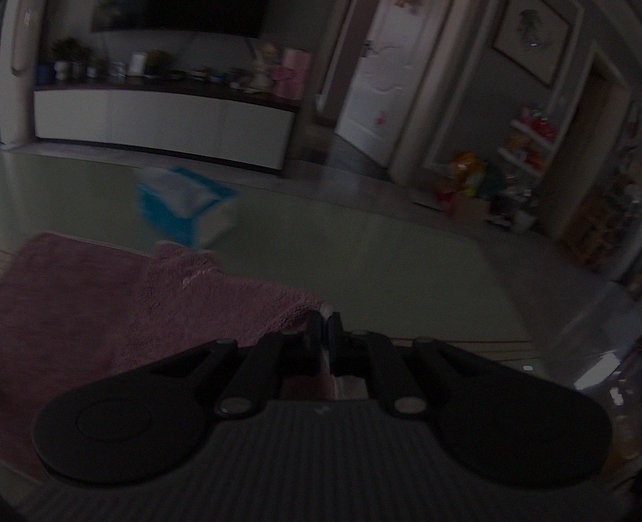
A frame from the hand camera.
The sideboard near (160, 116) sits 4.5ft from the camera.
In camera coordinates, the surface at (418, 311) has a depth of 1.4ft.
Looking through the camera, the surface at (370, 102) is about 7.4ft away.
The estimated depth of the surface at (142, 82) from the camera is 4.2ft.
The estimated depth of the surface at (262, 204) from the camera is 1.7ft.
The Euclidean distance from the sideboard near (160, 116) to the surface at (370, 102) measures 5.4ft.
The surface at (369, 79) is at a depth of 7.3ft.
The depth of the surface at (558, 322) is 4.7ft.
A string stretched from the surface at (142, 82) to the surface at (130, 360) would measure 5.7ft.
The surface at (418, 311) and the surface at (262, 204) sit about 1.0ft from each other.
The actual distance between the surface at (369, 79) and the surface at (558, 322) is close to 7.7ft.
